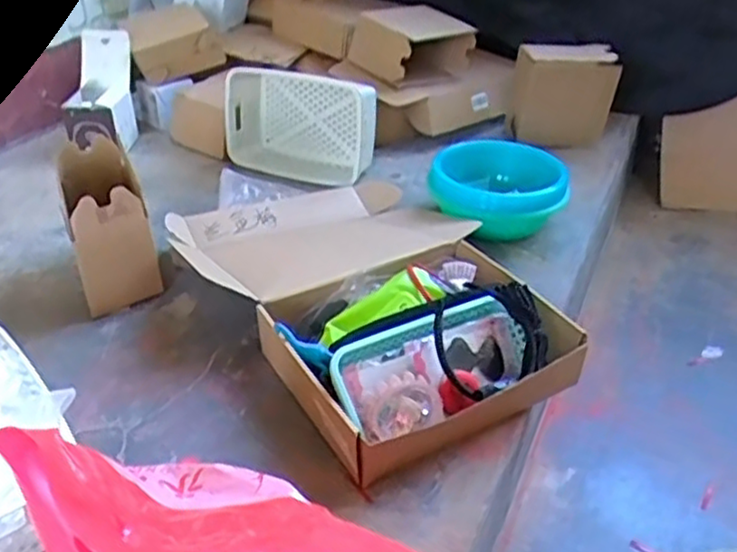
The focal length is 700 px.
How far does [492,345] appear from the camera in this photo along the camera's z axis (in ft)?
2.91

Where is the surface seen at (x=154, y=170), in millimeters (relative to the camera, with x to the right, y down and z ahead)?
(-455, -224, 1495)

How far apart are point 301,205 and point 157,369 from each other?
463 millimetres

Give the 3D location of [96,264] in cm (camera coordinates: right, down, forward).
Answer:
(-38.0, -1.6, 98.3)

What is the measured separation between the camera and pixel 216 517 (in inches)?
20.88

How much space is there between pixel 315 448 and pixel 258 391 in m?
0.12

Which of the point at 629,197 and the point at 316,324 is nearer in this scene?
the point at 316,324

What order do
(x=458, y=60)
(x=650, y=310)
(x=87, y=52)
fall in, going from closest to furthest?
1. (x=650, y=310)
2. (x=87, y=52)
3. (x=458, y=60)

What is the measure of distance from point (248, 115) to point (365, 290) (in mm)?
673

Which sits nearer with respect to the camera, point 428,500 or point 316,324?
point 428,500

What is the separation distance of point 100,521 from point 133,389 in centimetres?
48.9

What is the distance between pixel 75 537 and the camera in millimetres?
400

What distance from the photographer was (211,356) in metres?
0.96

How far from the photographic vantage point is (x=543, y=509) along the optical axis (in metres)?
0.99

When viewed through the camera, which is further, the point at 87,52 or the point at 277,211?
the point at 87,52

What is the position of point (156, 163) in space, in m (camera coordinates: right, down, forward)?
(-0.462, -0.246, 1.532)

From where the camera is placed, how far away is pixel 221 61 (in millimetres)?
1707

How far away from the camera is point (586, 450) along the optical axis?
1079mm

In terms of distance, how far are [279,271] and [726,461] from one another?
0.75 metres

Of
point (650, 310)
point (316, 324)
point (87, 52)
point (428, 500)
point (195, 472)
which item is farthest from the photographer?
point (87, 52)

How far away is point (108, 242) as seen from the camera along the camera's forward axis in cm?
97.7

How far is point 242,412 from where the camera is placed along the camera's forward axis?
2.855 feet

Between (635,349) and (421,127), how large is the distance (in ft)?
2.25
